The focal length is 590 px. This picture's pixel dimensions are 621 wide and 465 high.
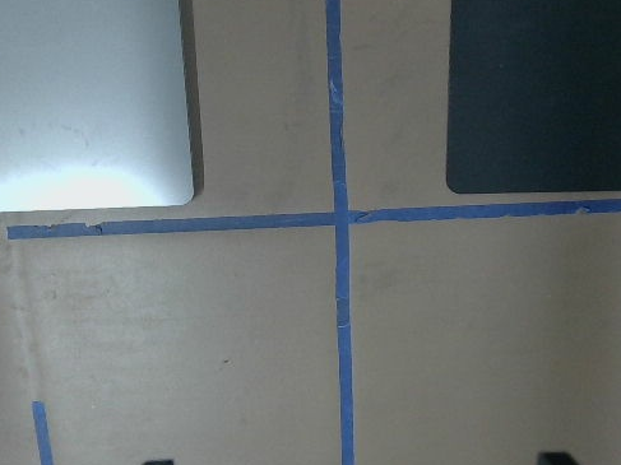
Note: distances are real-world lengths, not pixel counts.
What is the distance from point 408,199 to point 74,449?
0.335m

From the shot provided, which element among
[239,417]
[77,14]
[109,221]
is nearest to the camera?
[77,14]

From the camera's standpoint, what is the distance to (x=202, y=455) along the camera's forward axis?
477 mm

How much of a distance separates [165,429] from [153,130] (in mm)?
237

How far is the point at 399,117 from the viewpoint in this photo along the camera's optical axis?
427 millimetres

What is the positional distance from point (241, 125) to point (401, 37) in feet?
0.416

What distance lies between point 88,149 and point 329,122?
6.80 inches

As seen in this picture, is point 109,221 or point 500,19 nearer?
point 500,19

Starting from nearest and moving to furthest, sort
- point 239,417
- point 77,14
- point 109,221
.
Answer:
point 77,14 → point 109,221 → point 239,417

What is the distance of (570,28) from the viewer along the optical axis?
16.21 inches

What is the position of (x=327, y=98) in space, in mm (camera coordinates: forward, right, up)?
(425, 12, 95)

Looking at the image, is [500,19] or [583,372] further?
[583,372]

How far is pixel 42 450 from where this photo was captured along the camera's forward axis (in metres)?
0.477

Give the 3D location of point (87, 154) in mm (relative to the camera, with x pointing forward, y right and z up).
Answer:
(425, -159, 55)

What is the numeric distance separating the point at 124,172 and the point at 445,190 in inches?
9.18

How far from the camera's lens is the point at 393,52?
1.374ft

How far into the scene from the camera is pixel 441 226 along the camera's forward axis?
0.441 meters

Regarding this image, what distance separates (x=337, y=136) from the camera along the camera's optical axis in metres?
0.430

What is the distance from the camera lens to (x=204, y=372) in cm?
46.4

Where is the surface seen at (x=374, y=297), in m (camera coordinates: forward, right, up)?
(0.452, 0.049, -0.050)

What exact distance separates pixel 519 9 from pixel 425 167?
123 mm

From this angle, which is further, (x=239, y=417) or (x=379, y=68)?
(x=239, y=417)

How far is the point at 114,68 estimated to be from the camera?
41.5 centimetres
